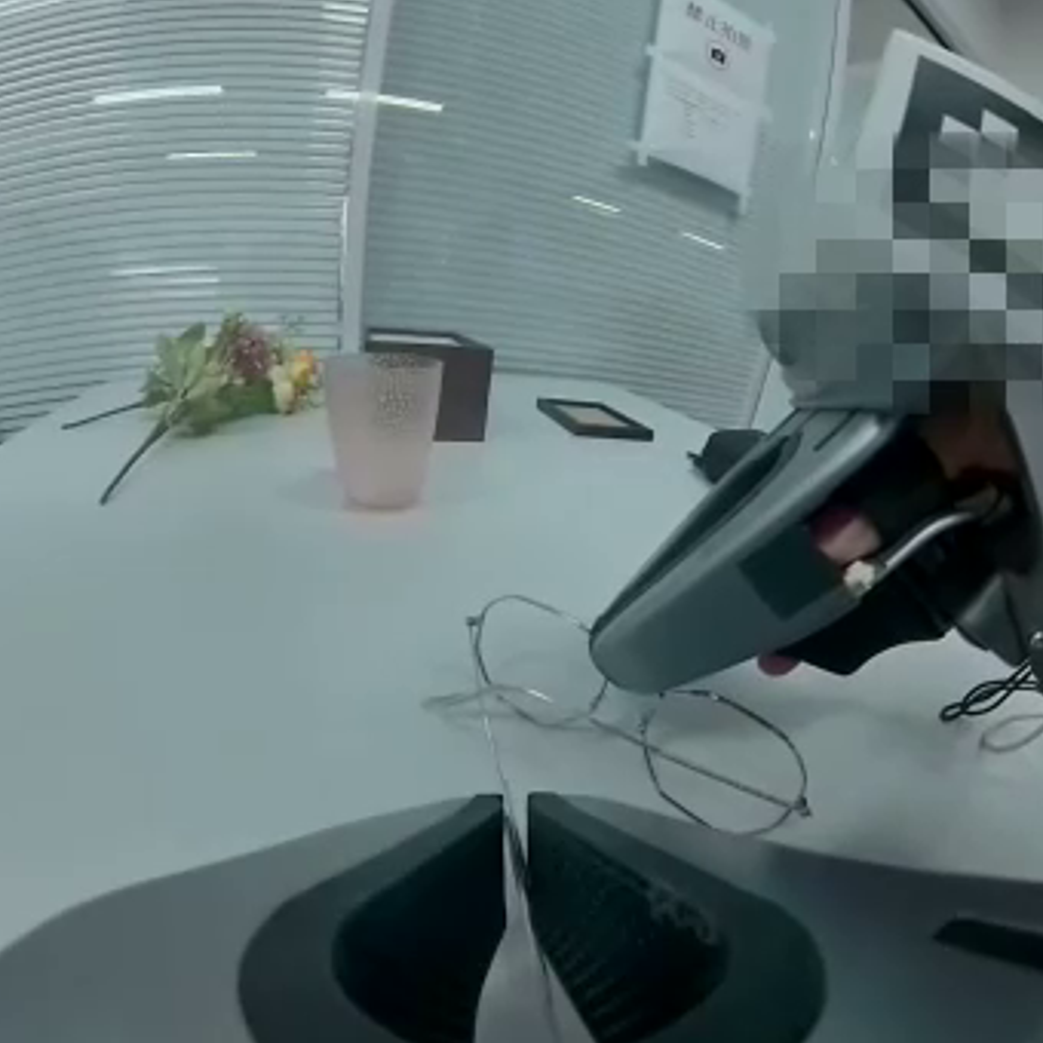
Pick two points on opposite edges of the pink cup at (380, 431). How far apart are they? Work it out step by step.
Real span ≈ 6.1 cm
Edge pixels: (332, 431), (431, 431)
Span in the image = 431 - 332 = 99 px
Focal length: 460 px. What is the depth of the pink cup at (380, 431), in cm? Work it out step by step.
Distance from the camera = focal length · real span / span in the image = 460 · 6.1 / 99 = 28.3 cm
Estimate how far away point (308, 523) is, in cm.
28.1
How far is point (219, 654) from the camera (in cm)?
17.6
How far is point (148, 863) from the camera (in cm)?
10.0
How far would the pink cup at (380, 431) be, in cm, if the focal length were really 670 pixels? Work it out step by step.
Distance from the camera = focal length · real span / span in the image = 670 · 6.1 / 99 = 41.3 cm
